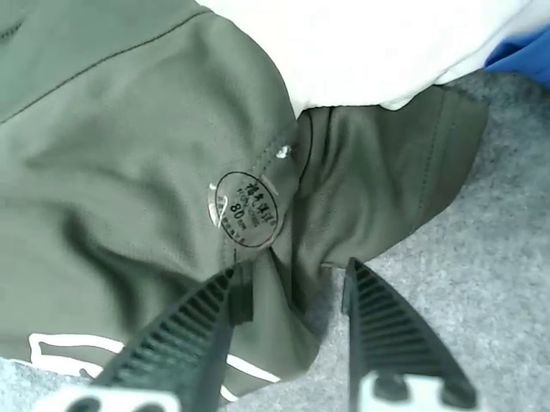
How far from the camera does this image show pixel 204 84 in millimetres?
139

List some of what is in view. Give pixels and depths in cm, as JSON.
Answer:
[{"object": "olive-green shirt", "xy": [128, 129], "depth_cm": 13.9}]

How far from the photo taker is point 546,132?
0.532 feet

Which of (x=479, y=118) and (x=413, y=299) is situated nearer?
(x=479, y=118)

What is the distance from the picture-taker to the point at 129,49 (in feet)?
0.468

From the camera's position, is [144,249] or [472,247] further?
[472,247]

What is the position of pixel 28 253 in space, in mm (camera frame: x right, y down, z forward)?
(-88, 17, 141)

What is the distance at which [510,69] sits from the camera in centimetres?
15.2

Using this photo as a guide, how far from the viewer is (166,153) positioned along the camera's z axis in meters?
0.140

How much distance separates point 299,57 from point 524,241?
0.125m

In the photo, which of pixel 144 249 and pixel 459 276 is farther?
pixel 459 276

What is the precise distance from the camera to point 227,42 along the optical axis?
0.142 metres

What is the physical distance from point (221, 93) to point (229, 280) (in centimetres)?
6.7

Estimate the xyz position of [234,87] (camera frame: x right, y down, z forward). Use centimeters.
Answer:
(-1.4, -4.3, 14.0)

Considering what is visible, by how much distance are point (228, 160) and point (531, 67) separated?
0.116 metres

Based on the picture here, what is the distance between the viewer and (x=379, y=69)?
161mm

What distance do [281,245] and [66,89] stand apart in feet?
0.331

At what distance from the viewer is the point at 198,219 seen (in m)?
0.145
